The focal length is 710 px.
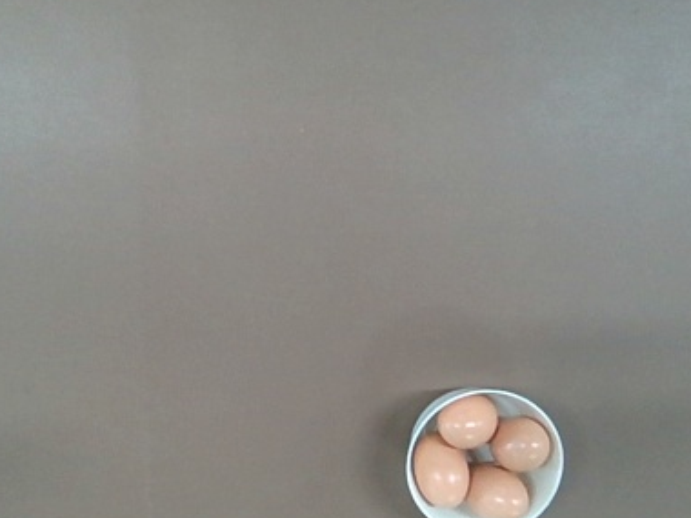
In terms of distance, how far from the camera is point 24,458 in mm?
547

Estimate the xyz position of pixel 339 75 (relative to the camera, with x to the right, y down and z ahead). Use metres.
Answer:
(-0.006, -0.139, 0.539)

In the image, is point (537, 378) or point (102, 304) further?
point (537, 378)

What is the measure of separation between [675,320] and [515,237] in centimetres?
14.7

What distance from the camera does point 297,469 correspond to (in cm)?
56.9

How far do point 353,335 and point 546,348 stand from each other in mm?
154

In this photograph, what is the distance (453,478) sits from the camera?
20.93 inches

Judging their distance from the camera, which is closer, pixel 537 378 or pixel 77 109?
pixel 77 109

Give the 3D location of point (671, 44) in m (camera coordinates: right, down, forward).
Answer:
(0.244, -0.161, 0.561)

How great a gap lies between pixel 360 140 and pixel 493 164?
0.10 m

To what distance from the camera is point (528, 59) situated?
55.1cm

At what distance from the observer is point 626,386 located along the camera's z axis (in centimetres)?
58.7

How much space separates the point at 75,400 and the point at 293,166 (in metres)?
0.26

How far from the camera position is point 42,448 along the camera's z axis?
1.797 ft

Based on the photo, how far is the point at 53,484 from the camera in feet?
1.81

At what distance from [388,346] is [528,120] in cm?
20.4

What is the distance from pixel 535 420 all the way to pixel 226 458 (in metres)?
0.25

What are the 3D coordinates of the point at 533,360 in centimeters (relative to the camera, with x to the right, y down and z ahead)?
(14.9, 8.2, 57.7)

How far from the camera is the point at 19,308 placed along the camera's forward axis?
1.754 ft

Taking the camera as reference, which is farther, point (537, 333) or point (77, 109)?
point (537, 333)

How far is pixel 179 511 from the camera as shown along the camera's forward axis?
56.4 cm
